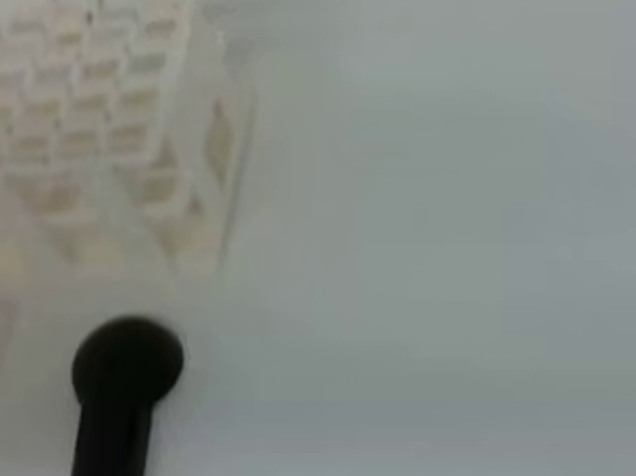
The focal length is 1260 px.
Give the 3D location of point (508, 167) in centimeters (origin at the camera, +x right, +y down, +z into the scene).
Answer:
(7.5, -2.8, 49.9)

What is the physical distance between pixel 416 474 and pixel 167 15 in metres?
0.20

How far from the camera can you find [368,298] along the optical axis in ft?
1.56

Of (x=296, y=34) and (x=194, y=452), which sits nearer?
(x=194, y=452)

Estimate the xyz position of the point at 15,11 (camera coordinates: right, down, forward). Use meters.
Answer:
(-0.121, -0.090, 0.526)

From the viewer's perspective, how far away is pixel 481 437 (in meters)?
0.43

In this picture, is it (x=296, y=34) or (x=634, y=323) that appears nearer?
(x=634, y=323)

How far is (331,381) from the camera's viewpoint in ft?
1.50

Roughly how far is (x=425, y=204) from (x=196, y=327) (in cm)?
10.1

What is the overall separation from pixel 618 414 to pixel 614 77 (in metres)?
0.15

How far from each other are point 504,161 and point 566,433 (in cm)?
12.5

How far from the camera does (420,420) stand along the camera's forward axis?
44.0 cm

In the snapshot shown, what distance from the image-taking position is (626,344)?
43.9cm

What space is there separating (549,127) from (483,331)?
0.323ft

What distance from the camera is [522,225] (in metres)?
0.48

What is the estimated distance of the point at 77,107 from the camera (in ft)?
1.57

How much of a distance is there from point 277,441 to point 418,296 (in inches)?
3.03

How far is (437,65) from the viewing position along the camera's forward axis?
542 millimetres

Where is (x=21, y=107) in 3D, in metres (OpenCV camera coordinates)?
(-0.110, -0.048, 0.485)

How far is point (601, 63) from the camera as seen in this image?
20.49 inches
